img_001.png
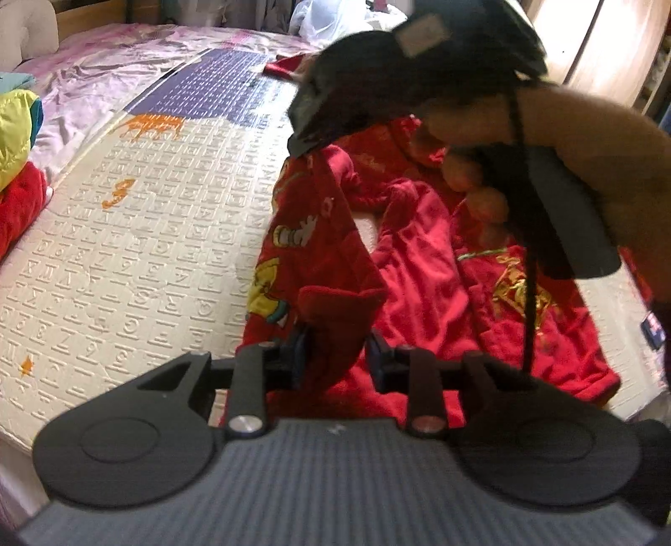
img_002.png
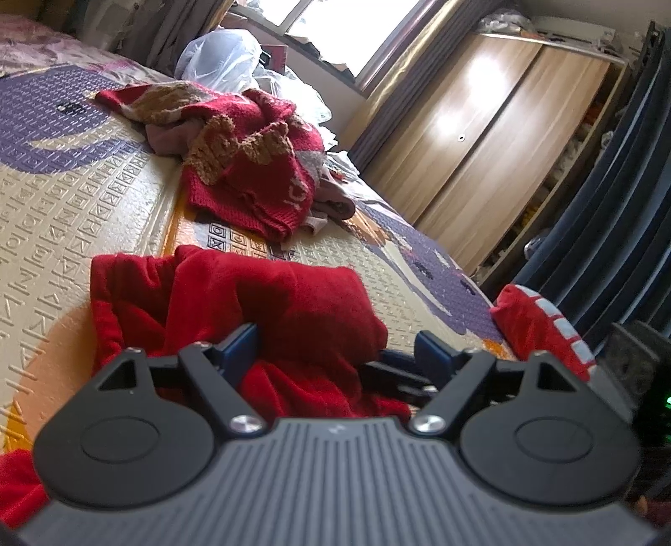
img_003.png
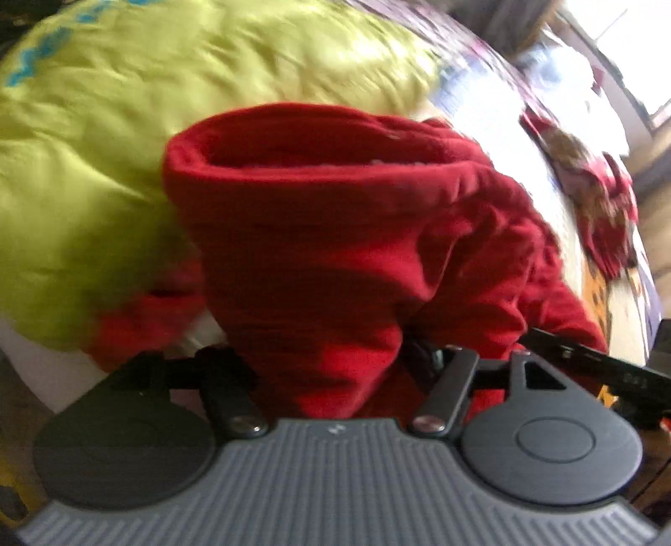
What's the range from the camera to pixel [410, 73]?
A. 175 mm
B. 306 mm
A. 175 mm
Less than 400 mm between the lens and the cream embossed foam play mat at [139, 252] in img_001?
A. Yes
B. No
A. Yes
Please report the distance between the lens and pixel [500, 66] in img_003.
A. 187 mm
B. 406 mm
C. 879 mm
C. 879 mm
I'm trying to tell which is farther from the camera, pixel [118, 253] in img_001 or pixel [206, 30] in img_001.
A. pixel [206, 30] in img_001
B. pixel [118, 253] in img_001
A. pixel [206, 30] in img_001
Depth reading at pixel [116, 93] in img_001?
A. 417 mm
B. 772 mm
A. 417 mm
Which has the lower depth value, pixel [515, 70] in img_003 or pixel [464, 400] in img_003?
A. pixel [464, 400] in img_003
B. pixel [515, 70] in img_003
A. pixel [464, 400] in img_003
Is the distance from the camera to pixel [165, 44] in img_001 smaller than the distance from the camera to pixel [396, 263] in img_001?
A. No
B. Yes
A. No
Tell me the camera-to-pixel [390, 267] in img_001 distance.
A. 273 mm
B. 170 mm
A. 273 mm
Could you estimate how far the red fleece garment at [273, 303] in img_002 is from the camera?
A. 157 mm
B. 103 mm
A. 157 mm
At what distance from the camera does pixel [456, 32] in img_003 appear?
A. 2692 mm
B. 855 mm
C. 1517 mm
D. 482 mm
B. 855 mm
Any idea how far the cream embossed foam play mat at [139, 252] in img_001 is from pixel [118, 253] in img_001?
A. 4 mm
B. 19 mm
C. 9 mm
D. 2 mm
B. 19 mm
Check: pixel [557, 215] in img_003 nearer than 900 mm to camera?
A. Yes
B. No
A. Yes
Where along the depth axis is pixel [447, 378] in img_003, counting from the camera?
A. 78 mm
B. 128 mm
A. 78 mm
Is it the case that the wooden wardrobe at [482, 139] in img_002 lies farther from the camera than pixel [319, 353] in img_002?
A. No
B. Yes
B. Yes
